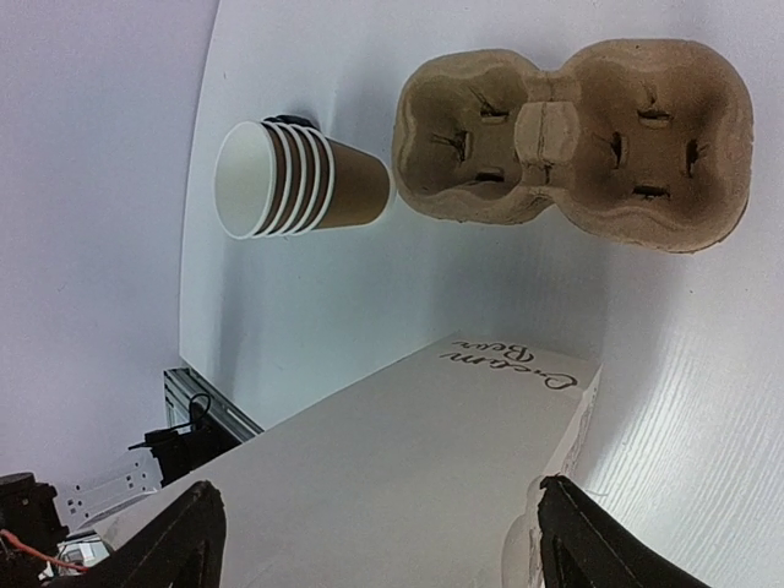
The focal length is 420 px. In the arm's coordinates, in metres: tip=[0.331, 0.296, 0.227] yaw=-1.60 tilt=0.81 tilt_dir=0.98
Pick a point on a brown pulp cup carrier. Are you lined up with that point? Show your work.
Brown pulp cup carrier: at (630, 137)
Where the gripper would land if lowered straight down: (599, 349)
Offset right in the picture ≈ 0.032 m
Offset up in the picture ≈ 0.132 m
Picture right, in the arm's axes = (cos(yaw), sin(yaw)) = (cos(-1.60), sin(-1.60)) = (-0.029, -1.000)
Picture up, in the arm's axes = (-sin(yaw), cos(yaw)) = (1.000, -0.029)
Move = offset right × picture right + offset up × picture up = 0.032 × (-0.029, -1.000) + 0.132 × (1.000, -0.029) = (0.131, -0.036) m
Target = tip + move = (0.331, 0.296) + (0.131, -0.036) = (0.462, 0.260) m
Distance to move = √(0.131² + (-0.036)²) = 0.136 m
Lined up (within 0.02 m)? 0.136 ≥ 0.02, so no
